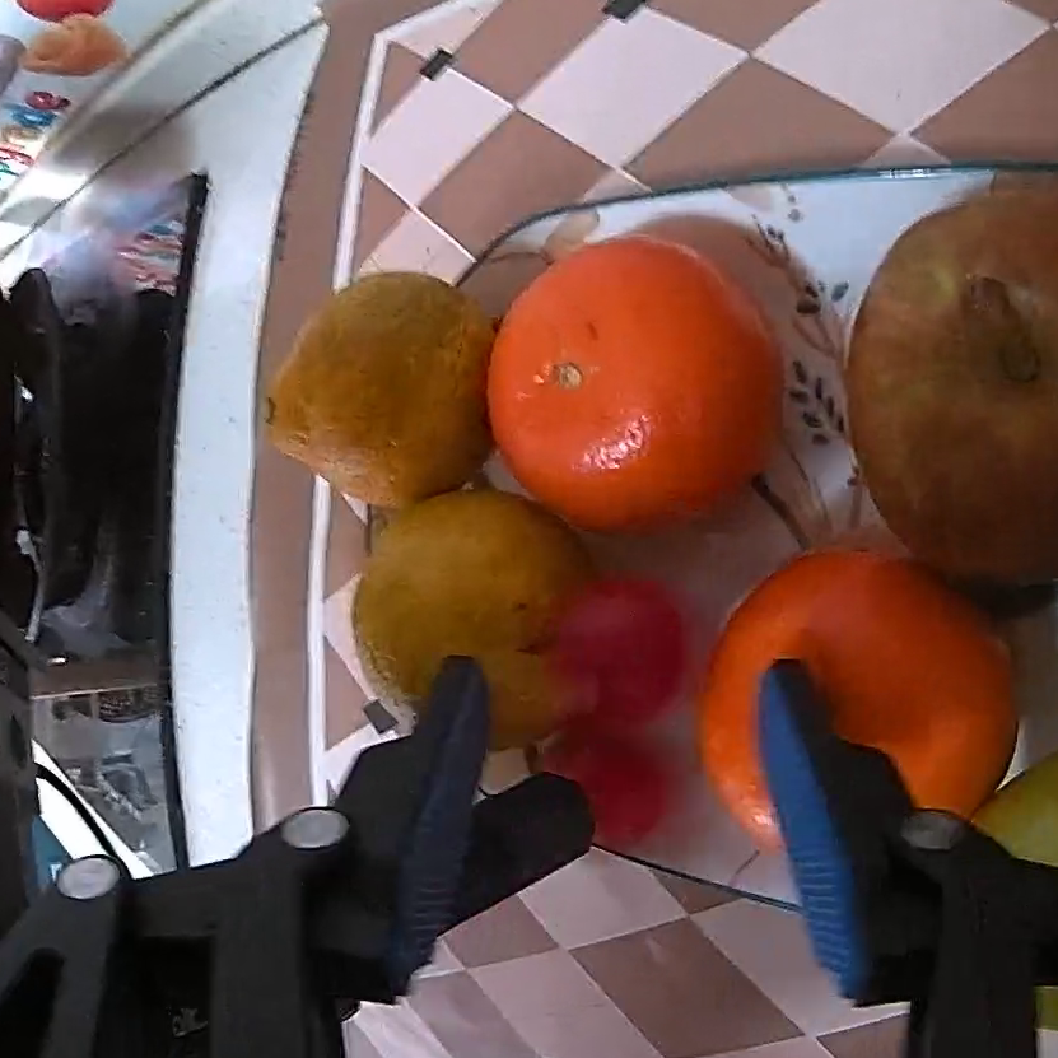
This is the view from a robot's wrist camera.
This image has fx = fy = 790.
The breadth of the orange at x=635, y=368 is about 6 cm.
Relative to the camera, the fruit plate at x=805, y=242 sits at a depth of 17 cm.
